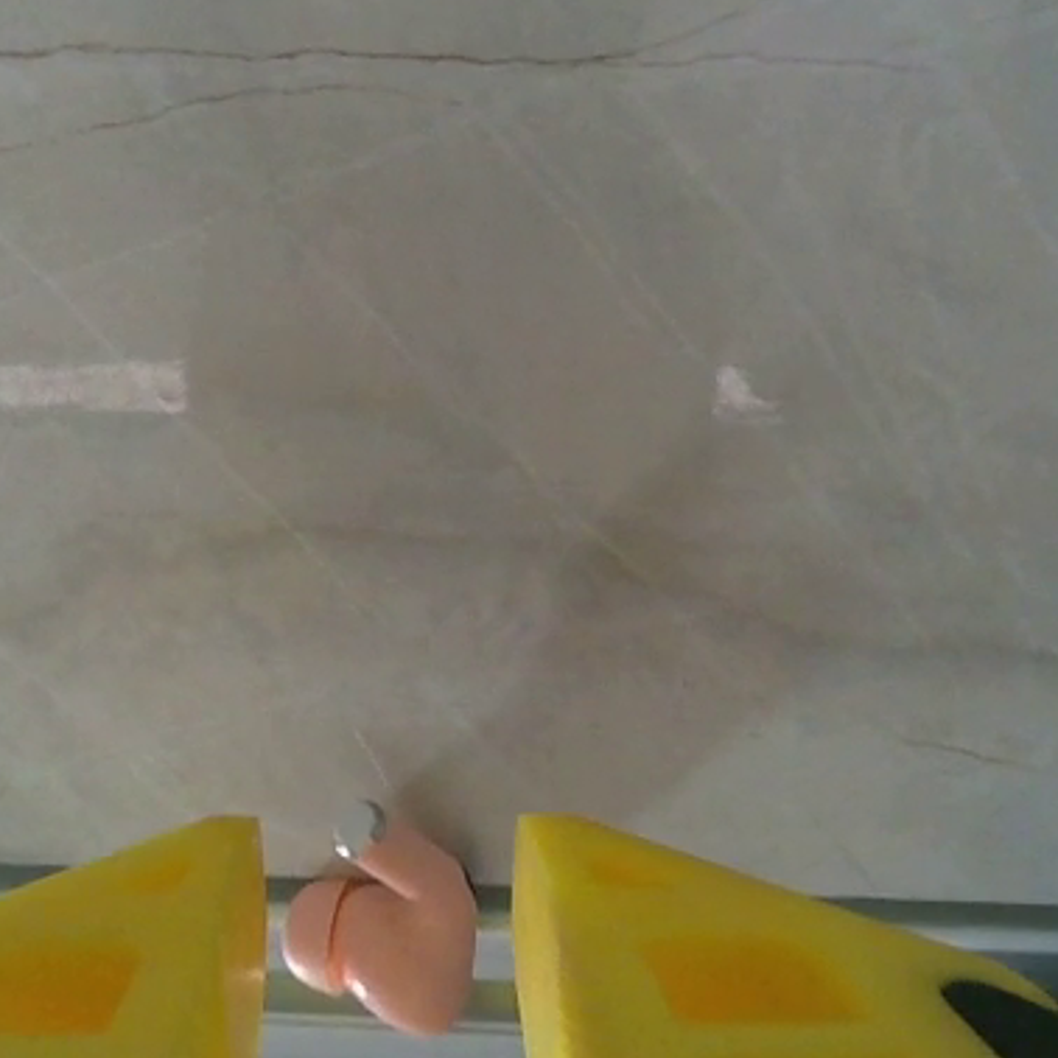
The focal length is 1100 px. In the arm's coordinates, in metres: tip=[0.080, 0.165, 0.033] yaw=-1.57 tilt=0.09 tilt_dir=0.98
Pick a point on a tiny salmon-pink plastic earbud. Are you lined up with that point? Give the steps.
Tiny salmon-pink plastic earbud: pixel (384, 936)
Going straight down, the gripper lands at: (401, 688)
Gap right in the image ≈ -0.002 m
Gap up in the image ≈ -0.028 m
Image right, in the arm's axes = (cos(yaw), sin(yaw)) = (cos(-1.57), sin(-1.57)) = (0.001, -1.000)
Image up, in the arm's axes = (-sin(yaw), cos(yaw)) = (1.000, 0.001)
Move = gap right × image right + gap up × image up = -0.002 × (0.001, -1.000) + (-0.028) × (1.000, 0.001) = (-0.028, 0.002) m
New position = tip + move = (0.080, 0.165) + (-0.028, 0.002) = (0.052, 0.167) m
Length of the move = √((-0.028)² + 0.002²) = 0.028 m
Lined up (within 0.02 m)? 0.028 ≥ 0.02, so no
